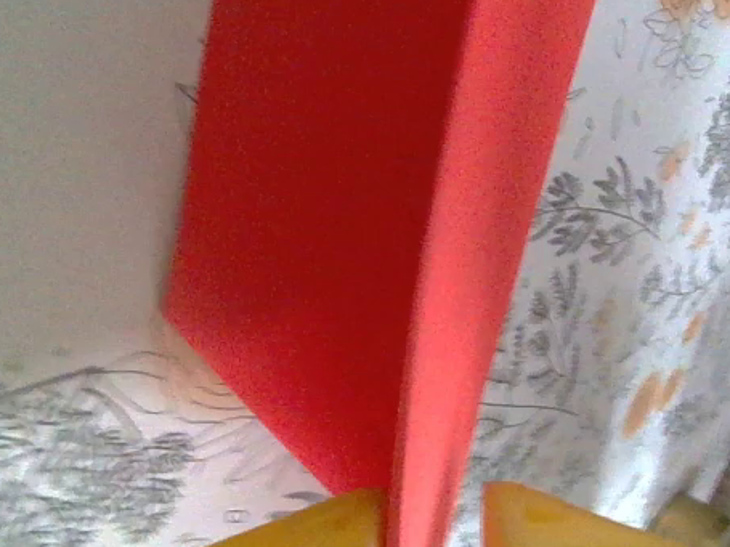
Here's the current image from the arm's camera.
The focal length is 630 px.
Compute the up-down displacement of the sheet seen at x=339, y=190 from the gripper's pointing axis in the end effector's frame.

up by 45mm

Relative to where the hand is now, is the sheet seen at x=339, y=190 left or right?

left

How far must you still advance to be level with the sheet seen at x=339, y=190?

18mm

